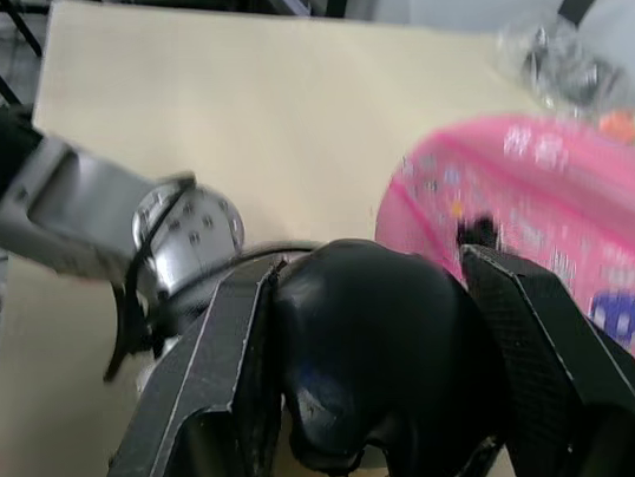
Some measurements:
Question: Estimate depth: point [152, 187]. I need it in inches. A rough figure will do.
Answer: Estimated at 10 in.

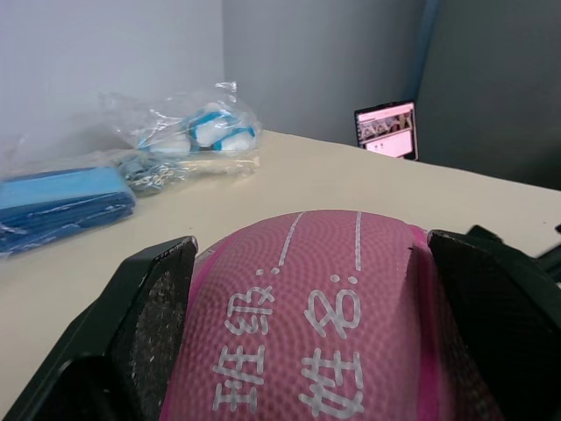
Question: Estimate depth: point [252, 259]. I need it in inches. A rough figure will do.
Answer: Estimated at 4 in.

